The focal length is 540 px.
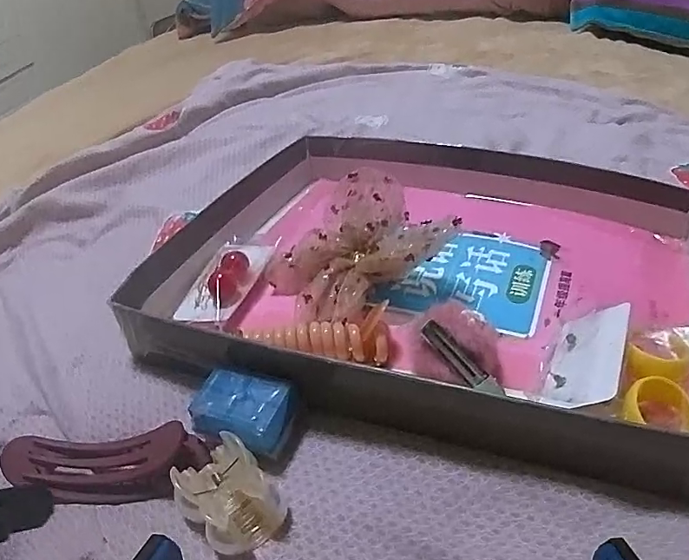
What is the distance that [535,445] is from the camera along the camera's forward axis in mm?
188

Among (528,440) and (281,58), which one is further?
(281,58)

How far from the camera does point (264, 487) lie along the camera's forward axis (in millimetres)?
185

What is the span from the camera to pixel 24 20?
195.7 centimetres

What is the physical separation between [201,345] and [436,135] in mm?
324

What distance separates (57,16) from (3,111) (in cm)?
54.7

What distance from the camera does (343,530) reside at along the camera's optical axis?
18.6 cm

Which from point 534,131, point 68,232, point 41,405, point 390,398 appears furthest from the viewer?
point 534,131

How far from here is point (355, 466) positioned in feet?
0.680

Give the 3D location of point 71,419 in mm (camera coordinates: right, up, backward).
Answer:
(-147, -67, -251)

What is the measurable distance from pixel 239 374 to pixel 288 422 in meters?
0.032

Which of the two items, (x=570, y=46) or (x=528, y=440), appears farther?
(x=570, y=46)

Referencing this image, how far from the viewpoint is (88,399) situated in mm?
261

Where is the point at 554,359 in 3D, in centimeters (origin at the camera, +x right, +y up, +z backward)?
(9.8, -3.5, -23.4)

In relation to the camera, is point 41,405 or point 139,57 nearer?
point 41,405

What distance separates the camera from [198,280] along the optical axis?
317 millimetres

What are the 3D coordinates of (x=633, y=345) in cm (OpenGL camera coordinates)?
(13.1, -2.5, -21.6)

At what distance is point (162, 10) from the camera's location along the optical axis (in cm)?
256.7

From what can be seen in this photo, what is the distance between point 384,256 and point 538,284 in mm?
88

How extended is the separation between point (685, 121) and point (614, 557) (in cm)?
59.6

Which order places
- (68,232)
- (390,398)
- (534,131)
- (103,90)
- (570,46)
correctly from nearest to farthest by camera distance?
1. (390,398)
2. (68,232)
3. (534,131)
4. (570,46)
5. (103,90)

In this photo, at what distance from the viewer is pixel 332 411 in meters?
0.229

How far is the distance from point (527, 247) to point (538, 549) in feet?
0.646
